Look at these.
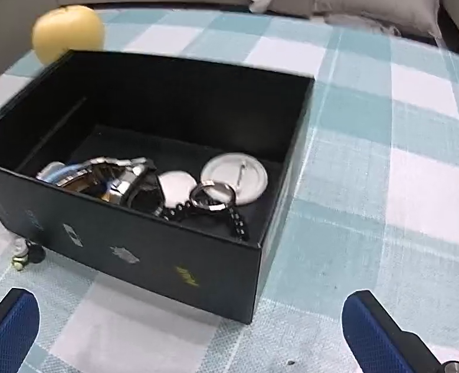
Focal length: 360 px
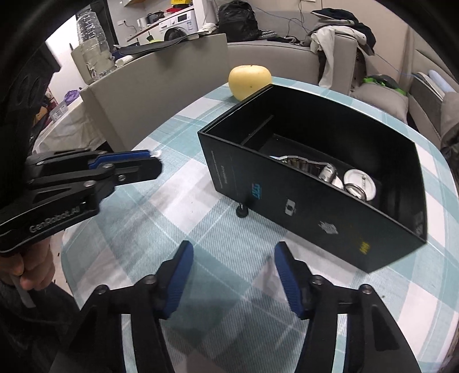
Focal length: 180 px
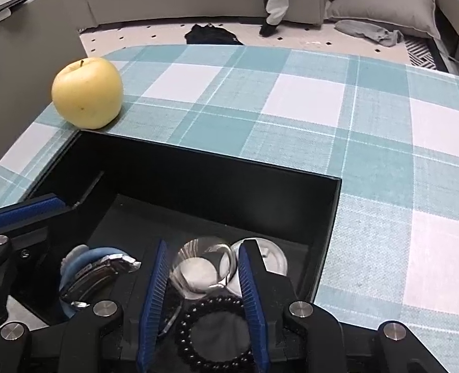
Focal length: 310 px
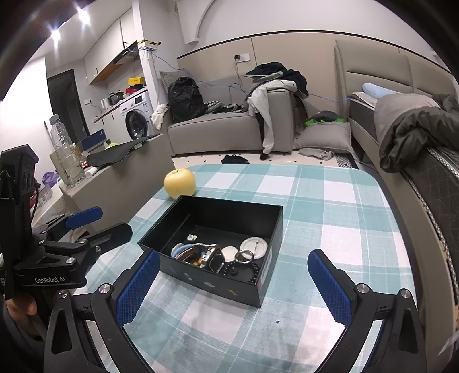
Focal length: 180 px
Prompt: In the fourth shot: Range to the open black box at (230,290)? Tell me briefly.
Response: Depth: 17.7 centimetres.

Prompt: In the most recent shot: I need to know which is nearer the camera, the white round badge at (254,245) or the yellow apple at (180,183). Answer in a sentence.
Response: Pretty sure it's the white round badge.

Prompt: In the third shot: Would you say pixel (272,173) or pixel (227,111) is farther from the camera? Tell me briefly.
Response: Farther: pixel (227,111)

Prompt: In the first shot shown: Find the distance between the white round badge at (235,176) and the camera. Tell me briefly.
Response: Close to 23.2 centimetres.

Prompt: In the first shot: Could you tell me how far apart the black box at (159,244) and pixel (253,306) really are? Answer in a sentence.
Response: My estimate is 5.0 centimetres.

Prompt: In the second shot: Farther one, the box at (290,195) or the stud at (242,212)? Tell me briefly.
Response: Probably the stud.

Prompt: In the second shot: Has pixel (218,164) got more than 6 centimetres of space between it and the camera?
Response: Yes.

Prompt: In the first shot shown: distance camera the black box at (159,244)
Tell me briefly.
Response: About 14.0 centimetres.

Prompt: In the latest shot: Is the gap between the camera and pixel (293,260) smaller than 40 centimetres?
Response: Yes.

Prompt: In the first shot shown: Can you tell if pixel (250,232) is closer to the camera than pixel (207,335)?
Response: No.

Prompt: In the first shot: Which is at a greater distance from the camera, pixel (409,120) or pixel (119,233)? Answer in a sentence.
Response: It's pixel (409,120).

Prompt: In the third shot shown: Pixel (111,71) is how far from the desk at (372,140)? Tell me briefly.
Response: About 25.2 centimetres, straight-line.

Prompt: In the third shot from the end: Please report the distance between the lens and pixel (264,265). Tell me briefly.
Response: Approximately 13.1 centimetres.

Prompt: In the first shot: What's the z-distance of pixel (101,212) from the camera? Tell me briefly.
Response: Depth: 13.9 centimetres.

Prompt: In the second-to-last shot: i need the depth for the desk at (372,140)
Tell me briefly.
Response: 25.5 centimetres.

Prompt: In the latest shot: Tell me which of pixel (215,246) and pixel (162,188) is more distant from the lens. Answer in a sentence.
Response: The more distant is pixel (162,188).

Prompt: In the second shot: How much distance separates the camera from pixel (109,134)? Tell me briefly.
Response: About 32.1 centimetres from the camera.

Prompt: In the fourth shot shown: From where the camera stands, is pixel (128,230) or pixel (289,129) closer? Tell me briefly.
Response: Looks like pixel (128,230).

